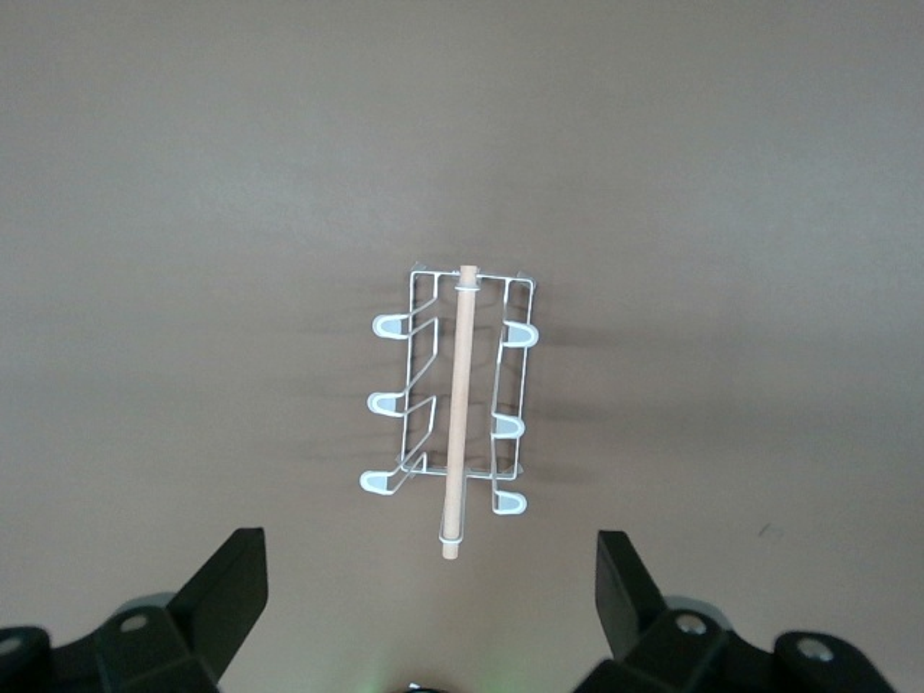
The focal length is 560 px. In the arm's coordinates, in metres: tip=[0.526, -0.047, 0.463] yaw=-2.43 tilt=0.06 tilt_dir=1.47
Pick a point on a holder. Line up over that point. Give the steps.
Holder: pixel (455, 406)
Spot straight below the gripper: (470, 382)
Error right in the image ≈ -0.011 m
Error up in the image ≈ -0.019 m
Image right, in the arm's axes = (cos(yaw), sin(yaw)) = (cos(-2.43), sin(-2.43)) = (-0.757, -0.653)
Image up, in the arm's axes = (-sin(yaw), cos(yaw)) = (0.653, -0.757)
Move = error right * image right + error up * image up = -0.011 * (-0.757, -0.653) + (-0.019) * (0.653, -0.757) = (-0.004, 0.022) m
Goal = tip + move = (0.526, -0.047) + (-0.004, 0.022) = (0.522, -0.025) m
Length of the move = sqrt((-0.004)^2 + 0.022^2) = 0.022 m
Lined up before the move (within 0.02 m)? 0.022 >= 0.02, so no
